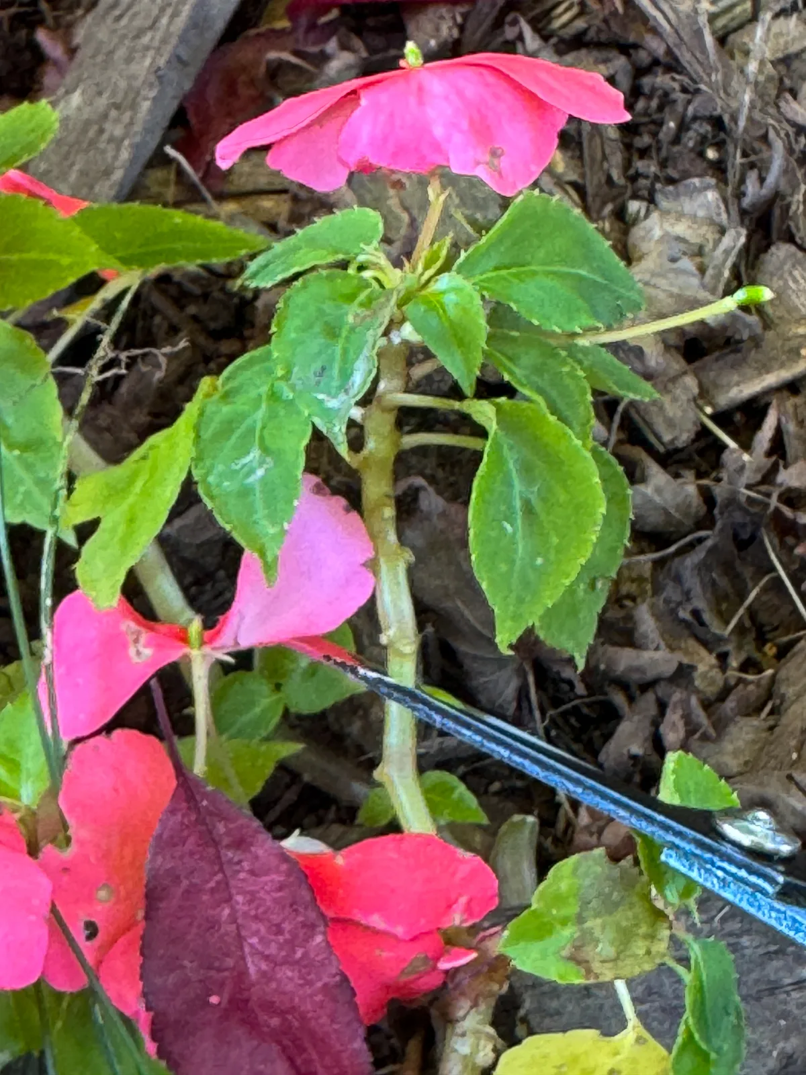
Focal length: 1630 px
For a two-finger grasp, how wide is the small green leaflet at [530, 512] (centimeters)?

Just about 1.4 cm.

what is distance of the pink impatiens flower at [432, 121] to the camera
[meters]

The depth is 0.159 m.

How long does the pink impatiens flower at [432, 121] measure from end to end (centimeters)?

That's around 4.1 cm.

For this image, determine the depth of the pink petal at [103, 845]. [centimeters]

That's 17.1 cm.

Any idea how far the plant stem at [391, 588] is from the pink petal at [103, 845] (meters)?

approx 0.043 m

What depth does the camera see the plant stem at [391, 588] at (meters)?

0.187 m from the camera.

